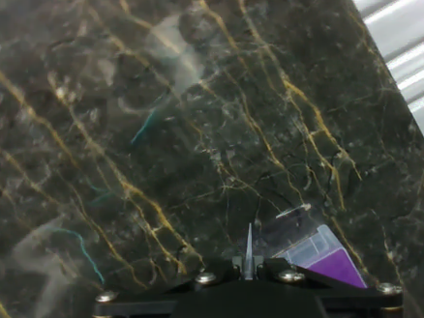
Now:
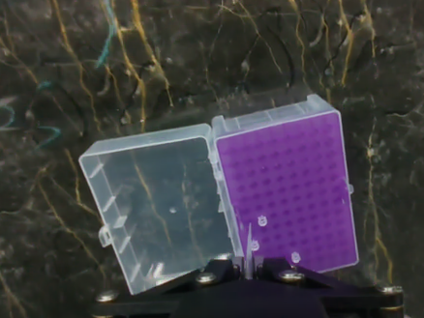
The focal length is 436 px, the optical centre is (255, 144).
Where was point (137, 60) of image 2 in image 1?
[172, 247]
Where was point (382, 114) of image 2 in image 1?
[388, 221]
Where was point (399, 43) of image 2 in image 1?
[378, 163]
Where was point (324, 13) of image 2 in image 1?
[307, 162]
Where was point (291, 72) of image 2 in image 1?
[297, 214]
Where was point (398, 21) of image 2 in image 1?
[370, 147]
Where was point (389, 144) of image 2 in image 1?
[404, 243]
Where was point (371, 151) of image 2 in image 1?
[390, 254]
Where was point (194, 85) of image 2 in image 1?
[221, 251]
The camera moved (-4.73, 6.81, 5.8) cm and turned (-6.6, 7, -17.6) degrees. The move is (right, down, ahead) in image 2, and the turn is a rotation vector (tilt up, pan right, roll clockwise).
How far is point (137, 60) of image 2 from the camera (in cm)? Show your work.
In image 1: (172, 247)
Lens distortion: small
Corrected for the turn = (172, 247) rotated by (6.6, -7, 17.6) degrees = (97, 160)
Parallax in y = 160 − 60 = 100 px
Pixels from centre = 160 − 144 = 16 px
Depth = (focal length × move down − pixels from centre × move ahead) / parallax = (436 × 6.81 − 16 × 5.8) / 100 = (2969.16 − 92.8) / 100 = 2876.36 / 100 = 28.8 cm
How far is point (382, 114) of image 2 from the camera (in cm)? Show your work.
In image 1: (388, 221)
Lens distortion: small
Corrected for the turn = (388, 221) rotated by (6.6, -7, 17.6) degrees = (310, 196)
Parallax in y = 196 − 114 = 82 px
Pixels from centre = 196 − 144 = 52 px
Depth = (focal length × move down − pixels from centre × move ahead) / parallax = (436 × 6.81 − 52 × 5.8) / 82 = (2969.16 − 301.6) / 82 = 2667.56 / 82 = 32.5 cm
